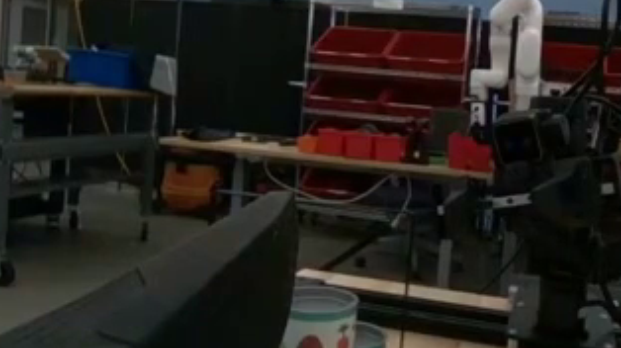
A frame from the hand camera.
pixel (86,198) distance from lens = 5.47 m
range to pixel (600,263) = 0.70 m
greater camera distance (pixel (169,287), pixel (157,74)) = pixel (157,74)
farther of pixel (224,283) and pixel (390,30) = pixel (390,30)
